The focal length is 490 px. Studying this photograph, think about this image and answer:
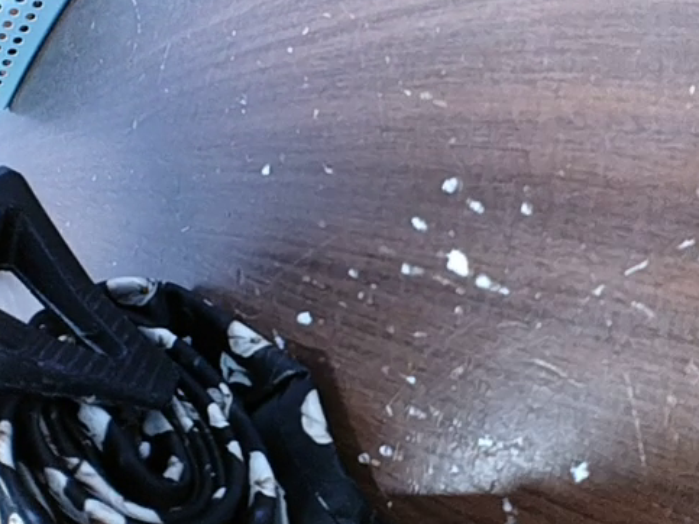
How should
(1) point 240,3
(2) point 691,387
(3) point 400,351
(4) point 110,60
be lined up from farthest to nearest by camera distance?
(4) point 110,60 > (1) point 240,3 > (3) point 400,351 > (2) point 691,387

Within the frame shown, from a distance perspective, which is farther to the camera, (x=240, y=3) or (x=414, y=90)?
(x=240, y=3)

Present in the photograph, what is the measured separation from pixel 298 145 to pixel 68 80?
231 millimetres

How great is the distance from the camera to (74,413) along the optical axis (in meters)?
0.10

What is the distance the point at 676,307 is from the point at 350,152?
0.08m

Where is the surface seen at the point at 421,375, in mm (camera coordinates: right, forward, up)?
(14, 94, -22)

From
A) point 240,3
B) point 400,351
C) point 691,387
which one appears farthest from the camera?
point 240,3

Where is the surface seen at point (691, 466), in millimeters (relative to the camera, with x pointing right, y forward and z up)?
(54, 60, -32)

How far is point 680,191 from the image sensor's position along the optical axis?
6.7cm

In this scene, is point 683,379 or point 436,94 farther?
point 436,94

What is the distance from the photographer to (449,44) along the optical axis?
98 millimetres

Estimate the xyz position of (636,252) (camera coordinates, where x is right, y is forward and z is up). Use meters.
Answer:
(0.047, 0.071, 0.002)

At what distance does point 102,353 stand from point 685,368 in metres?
0.12

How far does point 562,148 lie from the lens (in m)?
0.08

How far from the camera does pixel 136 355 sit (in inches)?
4.00

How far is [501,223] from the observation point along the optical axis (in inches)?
3.43

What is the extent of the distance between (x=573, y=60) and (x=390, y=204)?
48 millimetres

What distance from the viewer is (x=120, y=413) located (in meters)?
0.10

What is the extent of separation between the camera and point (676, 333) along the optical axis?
0.215 feet

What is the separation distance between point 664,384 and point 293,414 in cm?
7.6

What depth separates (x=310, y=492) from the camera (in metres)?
0.10

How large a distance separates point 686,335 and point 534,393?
0.092ft

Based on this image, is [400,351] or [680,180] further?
[400,351]
